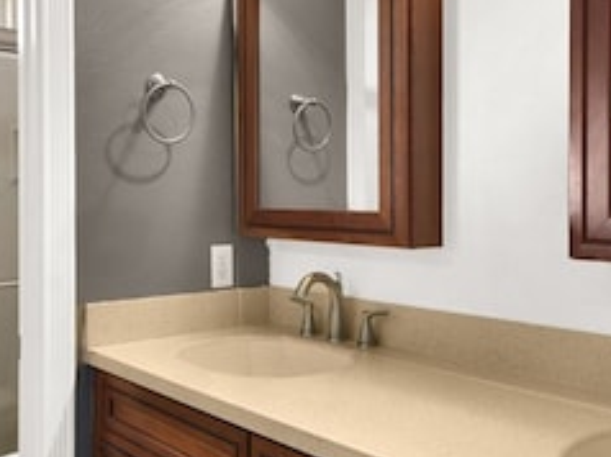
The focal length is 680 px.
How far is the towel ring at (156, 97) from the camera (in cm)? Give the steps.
Opposite edges: (163, 73), (163, 146)
True size ≈ 19.8 cm
Apparent size = 146 − 73 = 73 px
Distance from the camera = focal length × true size ÷ apparent size = 680 × 19.8 ÷ 73 = 184.4 cm
